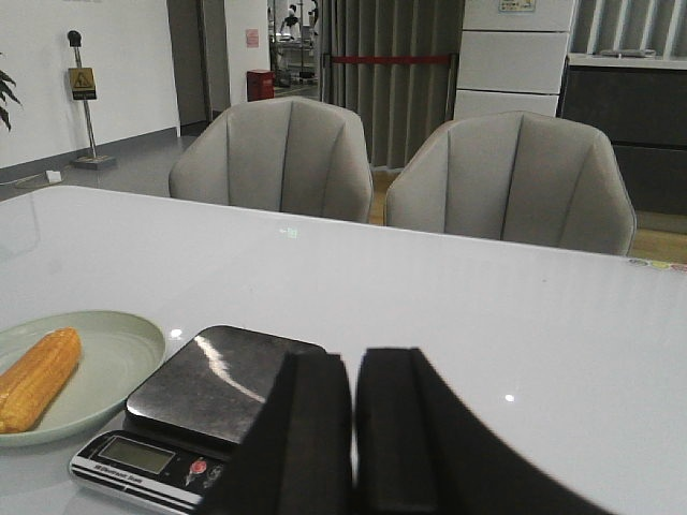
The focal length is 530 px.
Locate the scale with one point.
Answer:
(205, 402)

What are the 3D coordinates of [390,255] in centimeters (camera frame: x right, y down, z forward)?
(7.7, 1.7, 81.5)

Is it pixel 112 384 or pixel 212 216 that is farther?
pixel 212 216

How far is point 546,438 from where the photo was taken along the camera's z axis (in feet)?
1.50

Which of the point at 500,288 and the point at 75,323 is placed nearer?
the point at 75,323

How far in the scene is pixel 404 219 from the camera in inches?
44.85

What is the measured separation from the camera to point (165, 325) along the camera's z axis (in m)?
0.61

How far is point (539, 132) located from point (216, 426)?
3.132 ft

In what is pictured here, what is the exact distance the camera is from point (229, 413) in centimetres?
42.2

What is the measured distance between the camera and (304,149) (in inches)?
49.72

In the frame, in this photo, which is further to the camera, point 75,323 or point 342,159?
point 342,159

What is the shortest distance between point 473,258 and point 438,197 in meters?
0.37

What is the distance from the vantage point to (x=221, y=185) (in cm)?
128.5

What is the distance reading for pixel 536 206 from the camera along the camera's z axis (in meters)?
1.11

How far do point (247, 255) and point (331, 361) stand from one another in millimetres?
716

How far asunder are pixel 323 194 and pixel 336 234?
0.35 metres

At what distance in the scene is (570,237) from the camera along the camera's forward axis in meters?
1.05

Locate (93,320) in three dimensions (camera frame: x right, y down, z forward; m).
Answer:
(-0.269, 0.082, 0.581)
